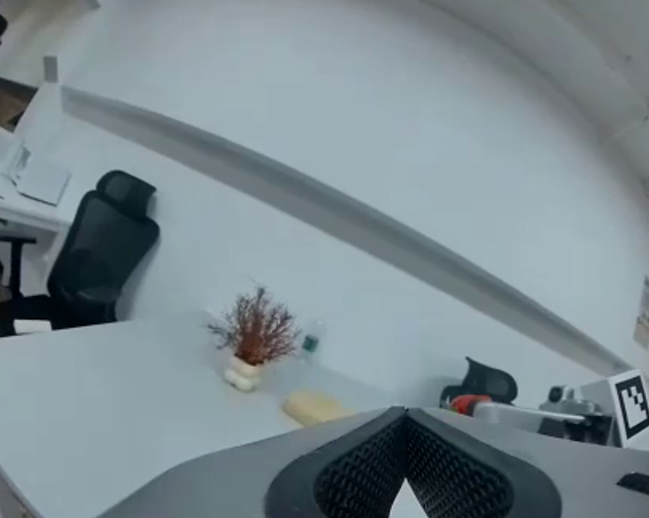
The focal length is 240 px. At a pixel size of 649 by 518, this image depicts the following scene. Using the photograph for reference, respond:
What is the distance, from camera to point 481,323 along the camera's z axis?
1.007m

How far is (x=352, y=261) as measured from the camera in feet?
3.582

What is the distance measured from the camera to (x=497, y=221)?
0.925 m

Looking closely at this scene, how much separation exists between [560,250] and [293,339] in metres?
1.436

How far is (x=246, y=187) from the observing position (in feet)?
3.840

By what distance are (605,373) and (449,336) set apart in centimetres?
148.0

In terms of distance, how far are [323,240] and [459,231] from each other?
604 mm

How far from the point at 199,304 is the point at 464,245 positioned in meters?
1.218

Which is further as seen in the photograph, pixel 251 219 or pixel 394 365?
pixel 251 219

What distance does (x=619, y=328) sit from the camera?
76.8 cm

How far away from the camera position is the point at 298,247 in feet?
3.657

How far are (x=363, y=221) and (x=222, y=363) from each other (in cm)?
79.9

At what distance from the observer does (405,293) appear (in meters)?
1.057

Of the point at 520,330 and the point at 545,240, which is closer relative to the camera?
the point at 545,240

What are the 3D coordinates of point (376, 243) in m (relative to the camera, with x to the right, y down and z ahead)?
(0.234, -0.073, 1.096)

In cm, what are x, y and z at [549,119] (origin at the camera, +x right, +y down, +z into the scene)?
(129.2, -95.3, 99.2)

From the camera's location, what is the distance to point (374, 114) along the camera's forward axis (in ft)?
3.386

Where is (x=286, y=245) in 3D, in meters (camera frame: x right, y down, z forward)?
(-0.168, -0.061, 1.120)

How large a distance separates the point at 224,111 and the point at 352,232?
82.7cm

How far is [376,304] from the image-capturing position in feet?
3.468

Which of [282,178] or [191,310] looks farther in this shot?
[282,178]
